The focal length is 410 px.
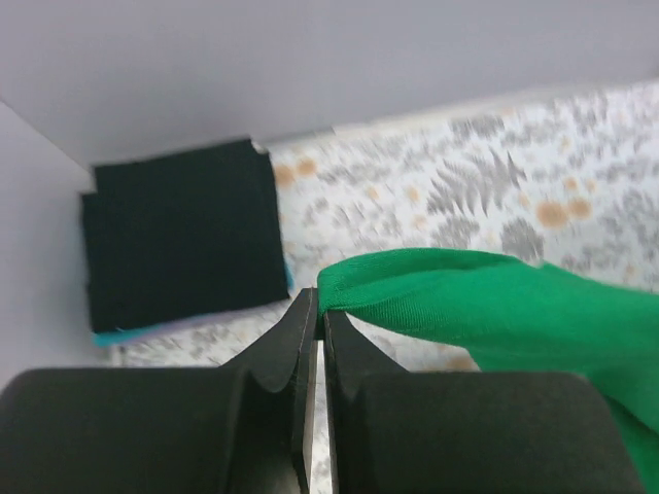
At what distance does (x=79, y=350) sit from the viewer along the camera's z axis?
19.88 inches

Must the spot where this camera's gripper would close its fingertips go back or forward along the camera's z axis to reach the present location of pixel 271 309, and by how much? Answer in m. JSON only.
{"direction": "forward", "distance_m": 0.388}

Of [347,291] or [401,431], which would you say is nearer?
[401,431]

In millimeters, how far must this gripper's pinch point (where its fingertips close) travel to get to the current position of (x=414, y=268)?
40

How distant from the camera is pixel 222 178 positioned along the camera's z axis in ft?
1.74

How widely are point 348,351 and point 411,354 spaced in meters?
0.45

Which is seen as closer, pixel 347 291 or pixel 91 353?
pixel 347 291

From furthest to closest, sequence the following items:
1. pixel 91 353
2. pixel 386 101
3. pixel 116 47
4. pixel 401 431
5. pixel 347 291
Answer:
1. pixel 386 101
2. pixel 91 353
3. pixel 116 47
4. pixel 347 291
5. pixel 401 431

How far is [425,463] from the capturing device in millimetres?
29

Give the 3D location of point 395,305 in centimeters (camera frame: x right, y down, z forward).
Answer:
(2.4, 1.7, 13.0)

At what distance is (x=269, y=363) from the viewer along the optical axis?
0.08 m

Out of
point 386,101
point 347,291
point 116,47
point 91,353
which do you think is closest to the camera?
point 347,291

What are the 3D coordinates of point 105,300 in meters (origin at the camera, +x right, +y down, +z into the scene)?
(-0.258, 0.059, 0.480)

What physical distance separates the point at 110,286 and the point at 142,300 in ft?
0.15

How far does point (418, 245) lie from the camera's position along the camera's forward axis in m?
0.55

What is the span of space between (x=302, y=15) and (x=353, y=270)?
397 mm

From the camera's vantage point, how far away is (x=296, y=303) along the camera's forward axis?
128mm

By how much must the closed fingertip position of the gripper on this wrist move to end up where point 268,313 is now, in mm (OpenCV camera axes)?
(-69, 65, 386)

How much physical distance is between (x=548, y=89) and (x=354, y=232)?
388 mm

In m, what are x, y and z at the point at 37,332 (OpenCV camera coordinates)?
(-0.314, 0.091, 0.442)

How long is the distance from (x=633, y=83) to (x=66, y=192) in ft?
2.80

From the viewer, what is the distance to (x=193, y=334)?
20.96 inches

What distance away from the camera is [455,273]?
0.495 feet

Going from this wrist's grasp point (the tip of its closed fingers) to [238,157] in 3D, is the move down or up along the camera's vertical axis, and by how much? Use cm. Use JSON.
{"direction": "up", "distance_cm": 14.2}

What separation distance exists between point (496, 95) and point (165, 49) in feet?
1.58

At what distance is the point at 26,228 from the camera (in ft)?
1.50

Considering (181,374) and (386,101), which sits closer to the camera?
(181,374)
